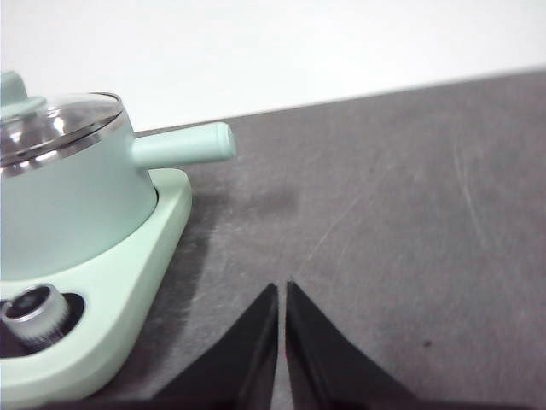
In the direction the gripper is pointing, how far off is the small knob at (14, 93)? 19.4 cm
Straight-line distance, gripper fingertips to the side handle at (183, 144)? 21.1 cm
Is the small knob at (14, 93) positioned to the left or right of the gripper in this frame? left
